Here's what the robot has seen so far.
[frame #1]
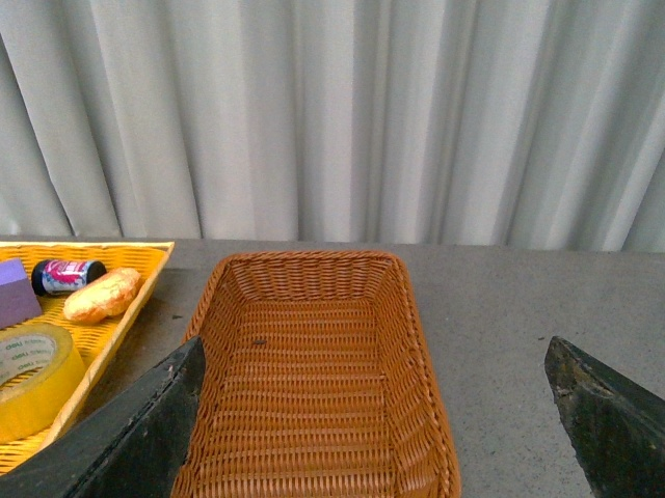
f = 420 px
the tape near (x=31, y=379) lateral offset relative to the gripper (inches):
left: 11.2
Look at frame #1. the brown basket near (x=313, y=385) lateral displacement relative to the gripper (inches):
left: 1.2
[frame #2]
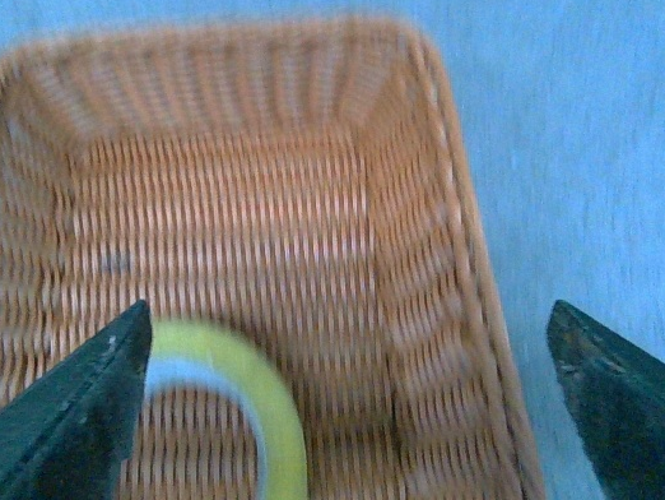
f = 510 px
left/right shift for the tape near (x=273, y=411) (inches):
left: 0.7
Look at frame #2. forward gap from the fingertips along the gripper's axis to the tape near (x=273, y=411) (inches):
1.8
